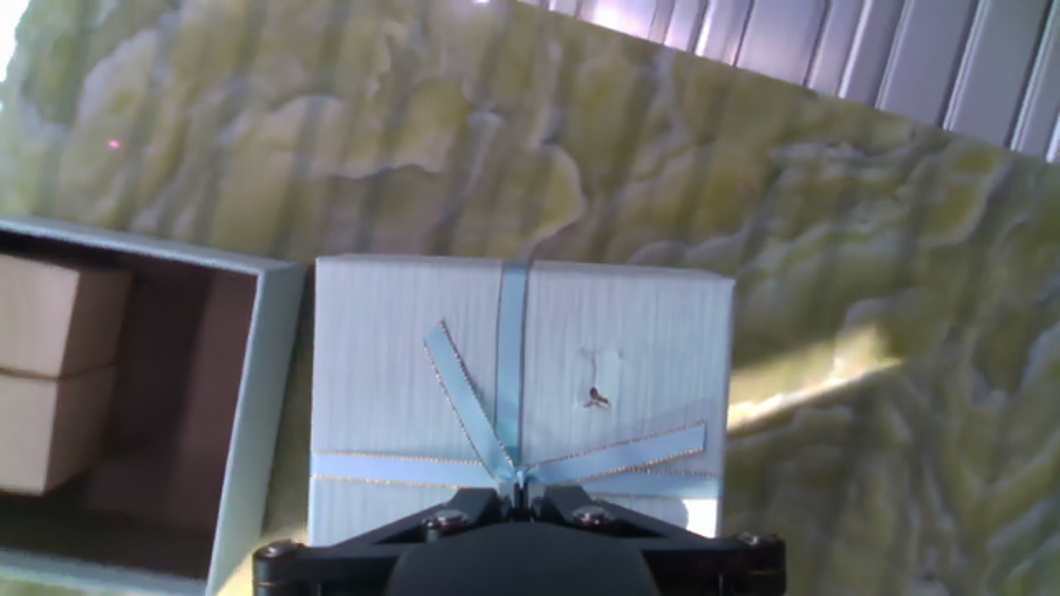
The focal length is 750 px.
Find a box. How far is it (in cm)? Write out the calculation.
Pixel: (623, 328)
Edges: (314, 399), (726, 411)
Span in pixels = sqrt((726 - 314)**2 + (411 - 399)**2) = 412 px
Real span ~ 9.9 cm
Depth = focal length * real span / span in pixels = 750 * 9.9 / 412 = 18.0 cm
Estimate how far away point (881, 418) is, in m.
0.39
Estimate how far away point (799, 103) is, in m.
0.38
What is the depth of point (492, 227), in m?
0.37
